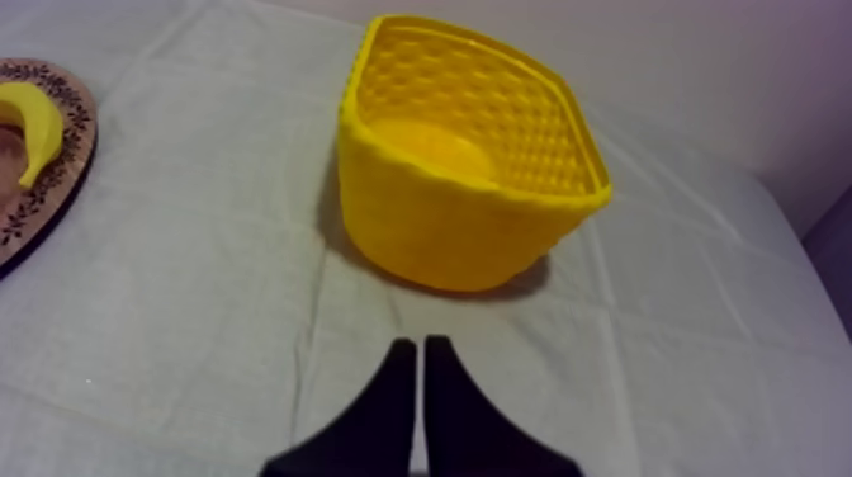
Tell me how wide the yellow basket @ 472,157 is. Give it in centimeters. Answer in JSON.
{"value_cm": 16.0}
